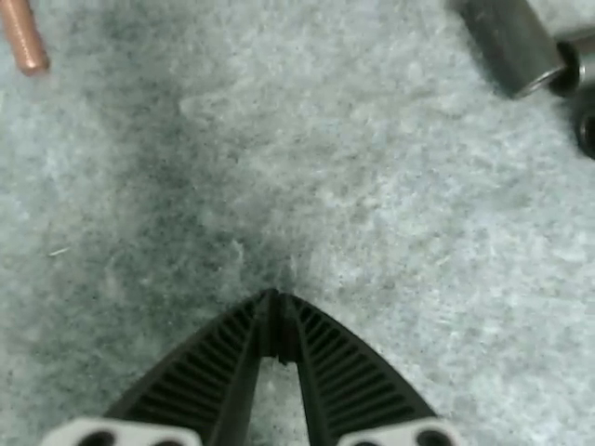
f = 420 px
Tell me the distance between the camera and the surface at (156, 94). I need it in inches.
roughly 5.6 inches
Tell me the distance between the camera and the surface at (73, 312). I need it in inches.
roughly 5.2 inches
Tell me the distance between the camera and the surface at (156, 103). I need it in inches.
roughly 5.6 inches
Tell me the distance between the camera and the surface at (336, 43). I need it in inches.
roughly 5.6 inches
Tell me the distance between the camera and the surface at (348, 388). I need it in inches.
roughly 3.4 inches
